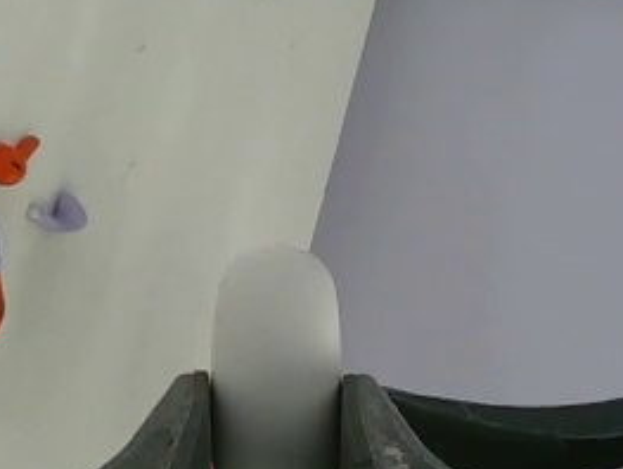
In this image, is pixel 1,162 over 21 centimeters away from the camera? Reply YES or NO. YES
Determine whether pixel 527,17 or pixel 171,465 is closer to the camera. pixel 171,465
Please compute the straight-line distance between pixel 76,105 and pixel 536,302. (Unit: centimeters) 53.2 centimeters
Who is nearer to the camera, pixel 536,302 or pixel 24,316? pixel 24,316
